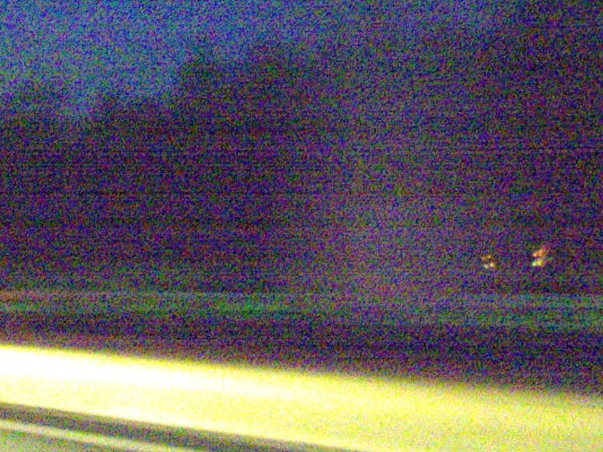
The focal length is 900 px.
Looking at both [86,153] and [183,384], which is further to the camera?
[86,153]

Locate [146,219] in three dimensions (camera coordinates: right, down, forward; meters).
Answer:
(-7.23, -0.30, 40.98)

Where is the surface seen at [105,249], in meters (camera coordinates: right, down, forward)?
(-10.03, 1.13, 44.68)

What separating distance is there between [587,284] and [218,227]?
55.0 ft

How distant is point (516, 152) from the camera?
30505 millimetres

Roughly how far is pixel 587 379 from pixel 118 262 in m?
38.1

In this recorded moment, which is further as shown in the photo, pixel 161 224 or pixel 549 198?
pixel 161 224

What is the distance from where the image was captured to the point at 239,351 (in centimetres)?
862

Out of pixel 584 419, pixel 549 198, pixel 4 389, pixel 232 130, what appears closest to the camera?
pixel 584 419

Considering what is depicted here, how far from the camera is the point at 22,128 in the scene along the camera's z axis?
56.5 meters

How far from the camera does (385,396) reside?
769 cm

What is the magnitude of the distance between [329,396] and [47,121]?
1766 inches

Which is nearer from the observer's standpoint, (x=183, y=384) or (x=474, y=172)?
(x=183, y=384)

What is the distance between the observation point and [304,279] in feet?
116

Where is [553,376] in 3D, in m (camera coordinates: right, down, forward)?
(1.84, 1.10, 6.98)

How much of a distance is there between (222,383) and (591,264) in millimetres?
23837

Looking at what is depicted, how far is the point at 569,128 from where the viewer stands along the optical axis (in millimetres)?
30398

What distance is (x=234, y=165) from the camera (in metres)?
38.0

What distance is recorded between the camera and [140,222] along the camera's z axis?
43.5 metres

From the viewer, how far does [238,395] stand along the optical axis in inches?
337

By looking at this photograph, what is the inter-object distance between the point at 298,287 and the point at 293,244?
3161 mm

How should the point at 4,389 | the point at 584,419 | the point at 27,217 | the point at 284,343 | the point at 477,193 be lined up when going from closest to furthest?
the point at 584,419, the point at 284,343, the point at 4,389, the point at 477,193, the point at 27,217

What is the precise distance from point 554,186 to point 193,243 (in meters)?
16.2
